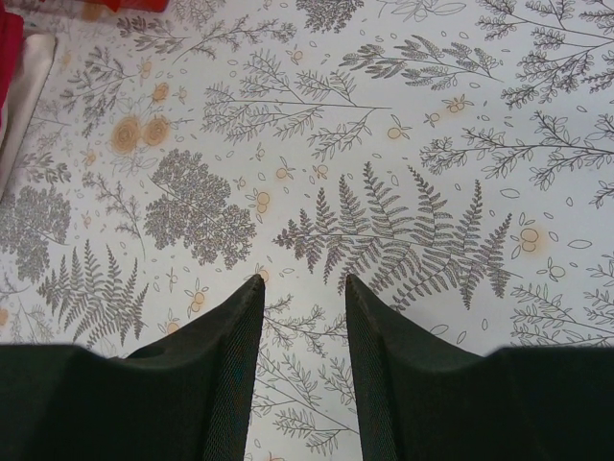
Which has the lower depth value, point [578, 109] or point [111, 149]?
Point [578, 109]
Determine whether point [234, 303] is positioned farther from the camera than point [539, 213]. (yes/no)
No
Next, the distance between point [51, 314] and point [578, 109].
18.5 in
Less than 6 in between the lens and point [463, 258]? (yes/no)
No
